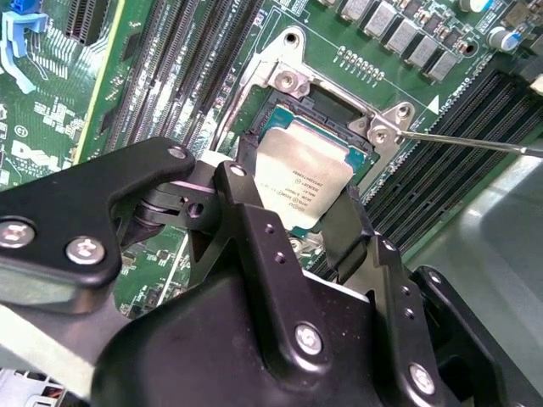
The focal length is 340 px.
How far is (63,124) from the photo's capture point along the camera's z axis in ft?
0.465

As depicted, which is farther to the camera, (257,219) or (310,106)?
(310,106)

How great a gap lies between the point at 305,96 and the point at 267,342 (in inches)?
4.03

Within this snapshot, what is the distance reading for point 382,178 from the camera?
0.160 m

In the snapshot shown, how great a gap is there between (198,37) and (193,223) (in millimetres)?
69

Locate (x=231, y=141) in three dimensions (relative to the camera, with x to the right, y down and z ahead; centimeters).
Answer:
(-1.7, -2.6, 14.6)

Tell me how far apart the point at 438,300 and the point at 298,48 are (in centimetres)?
10.3

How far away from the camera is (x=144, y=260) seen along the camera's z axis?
187 mm

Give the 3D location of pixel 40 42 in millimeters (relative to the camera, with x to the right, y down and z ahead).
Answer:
(-86, -59, 124)

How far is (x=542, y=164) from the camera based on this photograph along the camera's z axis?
0.152 meters

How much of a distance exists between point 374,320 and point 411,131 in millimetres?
93

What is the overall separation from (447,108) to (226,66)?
9.5 cm

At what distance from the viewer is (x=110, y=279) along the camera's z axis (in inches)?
2.44

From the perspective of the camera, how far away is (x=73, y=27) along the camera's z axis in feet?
0.369

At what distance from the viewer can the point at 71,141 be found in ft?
0.479

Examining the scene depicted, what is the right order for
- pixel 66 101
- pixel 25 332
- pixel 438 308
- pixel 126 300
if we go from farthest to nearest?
1. pixel 126 300
2. pixel 66 101
3. pixel 438 308
4. pixel 25 332

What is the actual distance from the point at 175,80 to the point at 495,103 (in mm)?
130

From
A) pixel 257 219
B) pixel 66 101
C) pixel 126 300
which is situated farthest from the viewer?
pixel 126 300

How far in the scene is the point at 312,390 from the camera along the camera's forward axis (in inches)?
2.42

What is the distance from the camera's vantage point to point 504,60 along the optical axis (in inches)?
4.97

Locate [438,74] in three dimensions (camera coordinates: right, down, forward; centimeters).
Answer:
(6.4, -4.8, 12.7)

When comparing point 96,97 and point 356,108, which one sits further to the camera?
point 356,108
